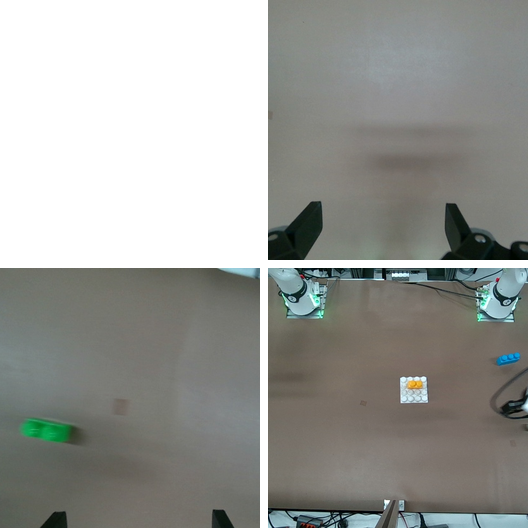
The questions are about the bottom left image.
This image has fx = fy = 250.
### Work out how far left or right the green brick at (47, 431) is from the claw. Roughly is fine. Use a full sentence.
Measured left/right from the fingertips, the green brick at (47, 431) sits 17 centimeters left.

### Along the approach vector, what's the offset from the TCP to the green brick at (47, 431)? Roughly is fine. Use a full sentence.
In the pointing direction, the distance still to close between the jaws and the green brick at (47, 431) is 25 centimeters.

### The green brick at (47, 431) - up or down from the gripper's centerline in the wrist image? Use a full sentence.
In the camera picture, the jaws need to travel toward the green brick at (47, 431) by going up.

